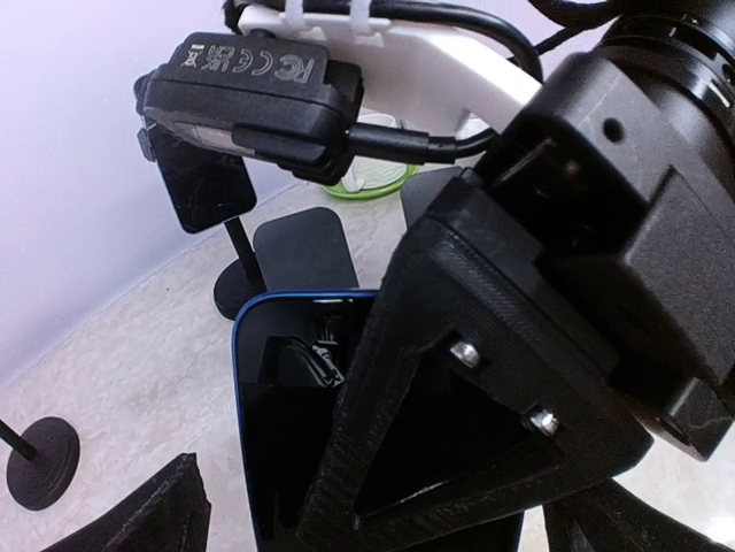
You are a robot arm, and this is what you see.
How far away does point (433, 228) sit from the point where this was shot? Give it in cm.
6.2
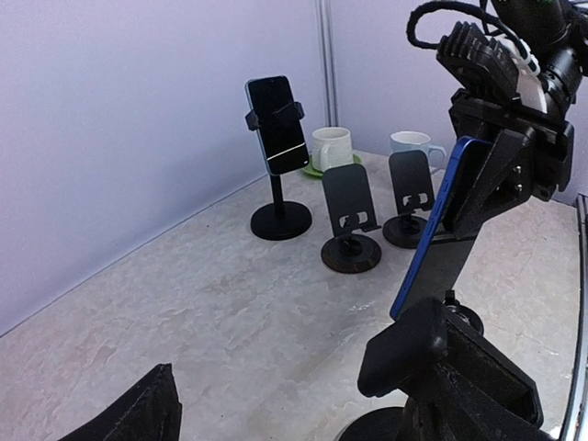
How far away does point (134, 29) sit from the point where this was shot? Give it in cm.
46.5
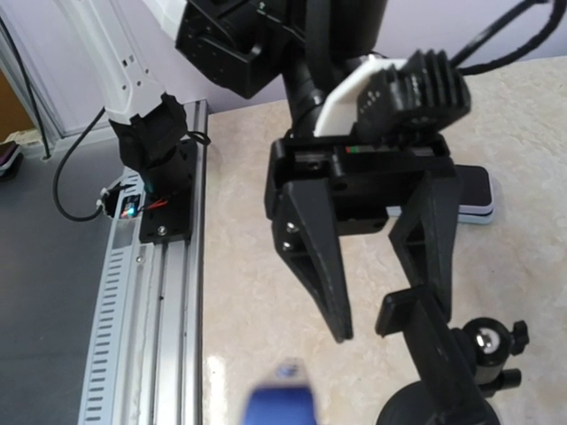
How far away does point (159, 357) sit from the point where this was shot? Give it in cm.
46.5
